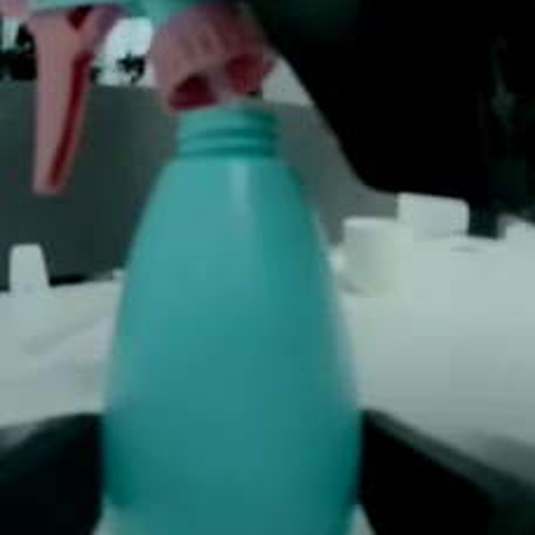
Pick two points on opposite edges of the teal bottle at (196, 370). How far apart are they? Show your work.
Real size ~ 5.1 cm
Edges: (111, 370), (350, 370)
Size in pixels = 350 - 111 = 239 px
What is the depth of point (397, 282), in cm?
38.7
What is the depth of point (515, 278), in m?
0.437
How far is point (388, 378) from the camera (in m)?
0.219
